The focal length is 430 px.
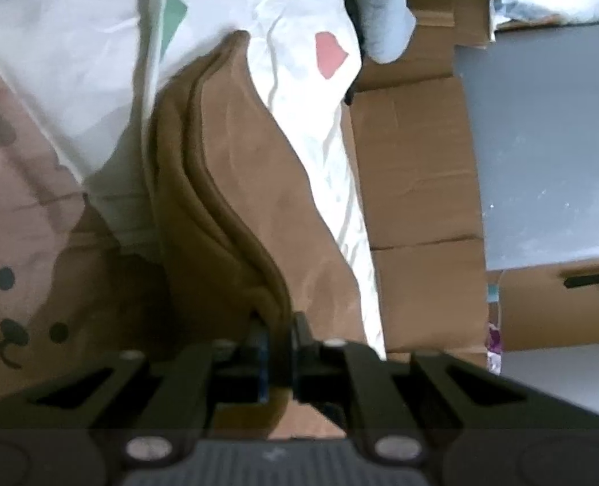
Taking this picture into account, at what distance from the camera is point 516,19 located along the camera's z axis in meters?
0.598

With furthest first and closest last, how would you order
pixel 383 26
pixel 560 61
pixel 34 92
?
pixel 560 61
pixel 383 26
pixel 34 92

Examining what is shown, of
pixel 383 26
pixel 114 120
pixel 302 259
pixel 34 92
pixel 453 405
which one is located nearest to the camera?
pixel 453 405

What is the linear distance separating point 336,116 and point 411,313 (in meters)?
0.409

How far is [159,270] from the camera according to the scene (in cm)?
25.8

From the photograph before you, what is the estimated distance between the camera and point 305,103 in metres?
0.470

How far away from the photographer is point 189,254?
0.174 m

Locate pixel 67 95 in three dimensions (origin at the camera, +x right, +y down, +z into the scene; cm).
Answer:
(-12.9, -8.1, 19.7)

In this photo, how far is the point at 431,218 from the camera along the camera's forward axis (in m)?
0.749

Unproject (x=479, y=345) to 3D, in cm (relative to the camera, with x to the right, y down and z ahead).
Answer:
(34.6, 19.9, 73.9)

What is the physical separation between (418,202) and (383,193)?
0.067 metres

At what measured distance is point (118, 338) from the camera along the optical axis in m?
0.222

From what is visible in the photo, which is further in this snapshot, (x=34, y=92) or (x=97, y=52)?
(x=97, y=52)

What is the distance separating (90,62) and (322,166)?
14.28 inches

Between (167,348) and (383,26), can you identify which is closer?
(167,348)

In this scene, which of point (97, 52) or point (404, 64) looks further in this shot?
point (404, 64)

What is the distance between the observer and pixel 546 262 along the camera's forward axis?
74.4 centimetres

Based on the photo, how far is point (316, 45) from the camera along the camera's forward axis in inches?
17.88

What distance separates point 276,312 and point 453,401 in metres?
0.081

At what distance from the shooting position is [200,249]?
0.169m

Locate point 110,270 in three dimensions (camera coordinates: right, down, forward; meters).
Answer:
(-0.108, 0.017, 0.225)

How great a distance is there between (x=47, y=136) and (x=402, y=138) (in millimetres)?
661

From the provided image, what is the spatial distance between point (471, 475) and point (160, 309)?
0.764 feet
